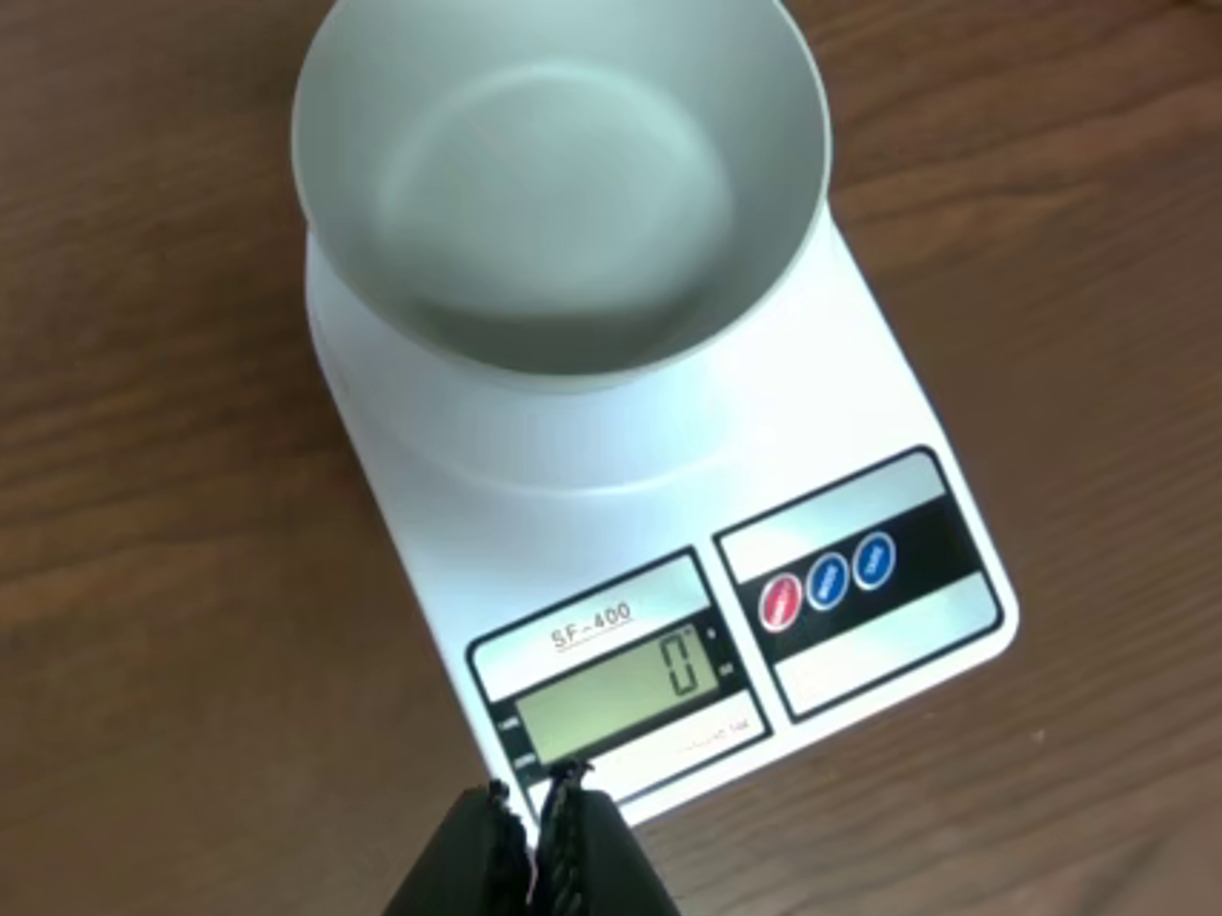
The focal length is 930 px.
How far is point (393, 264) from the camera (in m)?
0.242
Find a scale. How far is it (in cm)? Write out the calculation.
Location: (708, 573)
Edge pixels: (404, 562), (896, 346)
Apparent size = √((896 - 404)² + (562 - 346)²) = 537 px
Real size ≈ 15.1 cm
Depth = focal length × real size / apparent size = 930 × 15.1 / 537 = 26.2 cm
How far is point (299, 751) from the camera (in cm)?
26.0
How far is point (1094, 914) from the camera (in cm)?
25.7
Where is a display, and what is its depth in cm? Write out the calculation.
Location: (619, 691)
Edge pixels: (528, 734), (705, 654)
Apparent size = √((705 - 528)² + (734 - 654)²) = 194 px
Real size ≈ 5.2 cm
Depth = focal length × real size / apparent size = 930 × 5.2 / 194 = 24.9 cm
